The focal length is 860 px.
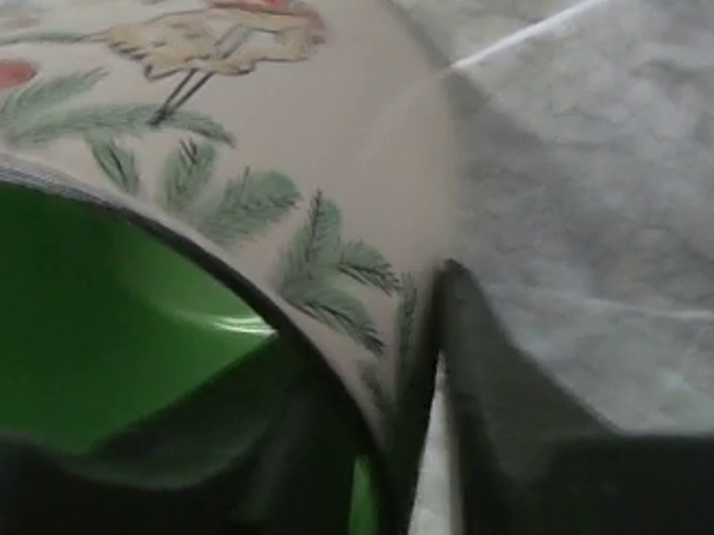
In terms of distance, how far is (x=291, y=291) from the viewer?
0.10m

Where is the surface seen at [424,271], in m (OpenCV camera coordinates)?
(0.011, 0.001, 0.135)

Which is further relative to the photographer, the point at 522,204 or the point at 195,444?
the point at 522,204

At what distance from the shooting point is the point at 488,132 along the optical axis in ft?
0.63

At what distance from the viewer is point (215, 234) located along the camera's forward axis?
9.5 centimetres

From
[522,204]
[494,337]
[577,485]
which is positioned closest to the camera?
[577,485]

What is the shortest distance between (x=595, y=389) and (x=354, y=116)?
0.12 meters

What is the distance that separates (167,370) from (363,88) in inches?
2.93

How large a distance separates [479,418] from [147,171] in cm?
4.5

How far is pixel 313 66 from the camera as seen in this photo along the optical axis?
138 millimetres

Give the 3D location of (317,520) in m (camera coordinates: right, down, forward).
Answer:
(-0.004, 0.025, 0.087)

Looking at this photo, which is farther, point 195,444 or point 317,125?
point 317,125

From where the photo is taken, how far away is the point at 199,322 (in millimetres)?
190

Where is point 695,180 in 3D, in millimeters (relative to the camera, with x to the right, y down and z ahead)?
(76, -20, 187)

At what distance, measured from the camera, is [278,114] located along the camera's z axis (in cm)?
12.0

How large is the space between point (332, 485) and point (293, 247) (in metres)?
0.03

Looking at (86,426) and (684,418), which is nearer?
(86,426)

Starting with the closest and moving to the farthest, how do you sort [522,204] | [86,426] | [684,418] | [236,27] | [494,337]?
1. [494,337]
2. [236,27]
3. [86,426]
4. [522,204]
5. [684,418]

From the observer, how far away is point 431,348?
130mm

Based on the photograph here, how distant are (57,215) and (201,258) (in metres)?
0.10

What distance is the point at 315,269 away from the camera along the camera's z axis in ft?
0.34

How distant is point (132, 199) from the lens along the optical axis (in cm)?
9.1

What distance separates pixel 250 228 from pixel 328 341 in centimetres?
1.6
